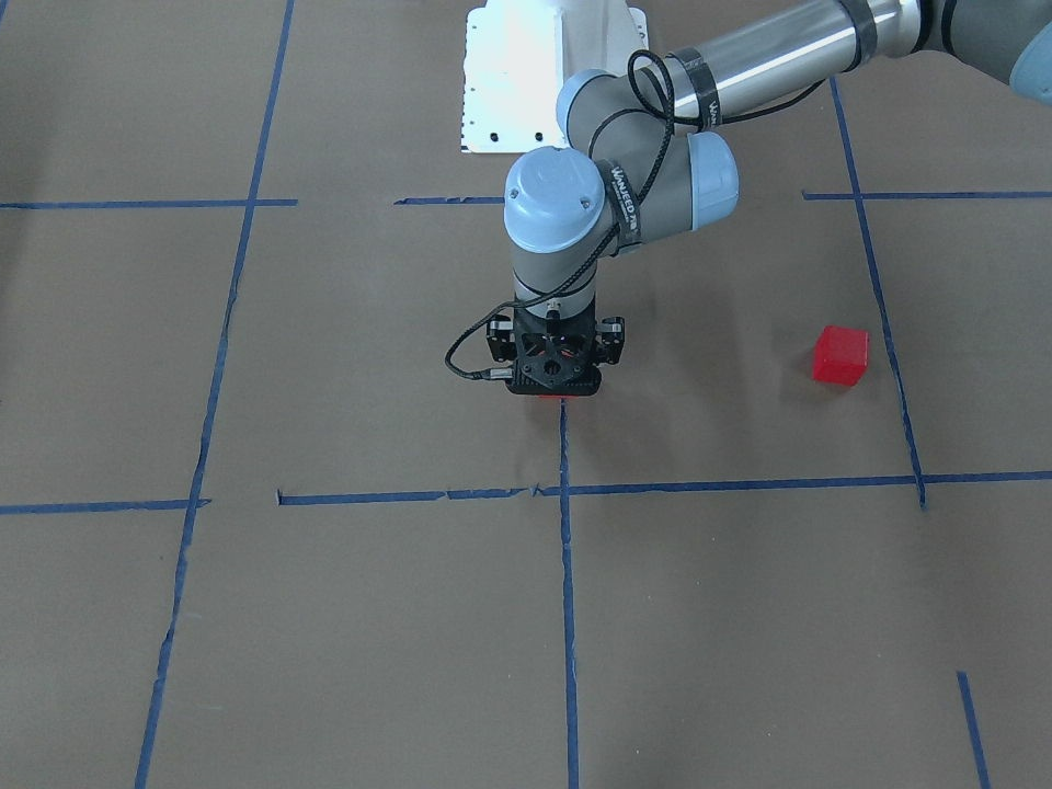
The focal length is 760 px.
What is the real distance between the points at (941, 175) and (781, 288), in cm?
30.2
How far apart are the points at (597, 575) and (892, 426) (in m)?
0.386
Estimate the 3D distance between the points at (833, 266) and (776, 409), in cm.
22.1
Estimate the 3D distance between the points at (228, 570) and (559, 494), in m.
0.350
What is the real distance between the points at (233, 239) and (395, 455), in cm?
36.9
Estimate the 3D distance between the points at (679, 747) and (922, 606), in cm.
29.6
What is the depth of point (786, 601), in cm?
79.6
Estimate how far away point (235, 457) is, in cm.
83.7
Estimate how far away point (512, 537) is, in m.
0.813
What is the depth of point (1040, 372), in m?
0.920
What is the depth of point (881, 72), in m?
1.121
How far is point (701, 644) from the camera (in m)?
0.775
